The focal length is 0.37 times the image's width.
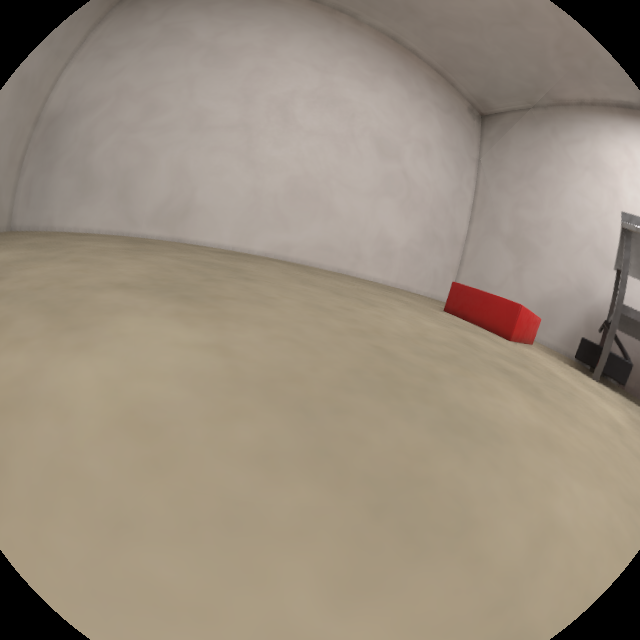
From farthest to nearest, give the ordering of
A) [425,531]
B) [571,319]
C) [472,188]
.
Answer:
[472,188], [571,319], [425,531]

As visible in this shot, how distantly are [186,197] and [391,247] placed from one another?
1797 mm

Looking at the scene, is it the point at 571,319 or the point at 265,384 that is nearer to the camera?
the point at 265,384

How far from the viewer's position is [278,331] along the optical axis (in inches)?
10.78

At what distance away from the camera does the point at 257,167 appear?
1440 millimetres

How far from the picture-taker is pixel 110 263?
0.381m

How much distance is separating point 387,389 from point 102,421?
8.32 inches

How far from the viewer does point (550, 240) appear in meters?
1.474

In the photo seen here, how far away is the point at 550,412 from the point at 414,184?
7.794 ft

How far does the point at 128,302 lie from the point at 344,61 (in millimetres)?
2618

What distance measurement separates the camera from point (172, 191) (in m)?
1.267

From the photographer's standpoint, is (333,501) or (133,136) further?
(133,136)

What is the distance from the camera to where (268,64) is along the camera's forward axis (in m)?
1.081

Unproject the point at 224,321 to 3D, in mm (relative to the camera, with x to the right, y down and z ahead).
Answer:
(-110, 2, 258)

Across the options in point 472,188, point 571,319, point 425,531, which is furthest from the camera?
point 472,188

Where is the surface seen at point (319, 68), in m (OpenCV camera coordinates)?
(-0.004, -2.177, 1.222)

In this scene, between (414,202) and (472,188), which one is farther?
(472,188)

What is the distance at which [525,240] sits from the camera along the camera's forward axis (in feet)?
5.733

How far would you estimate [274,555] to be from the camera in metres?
0.053

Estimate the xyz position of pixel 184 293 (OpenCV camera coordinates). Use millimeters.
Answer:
(-206, -40, 319)

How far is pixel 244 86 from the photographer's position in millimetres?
1120

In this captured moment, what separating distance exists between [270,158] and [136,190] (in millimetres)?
1017

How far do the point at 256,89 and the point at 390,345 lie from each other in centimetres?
208.0
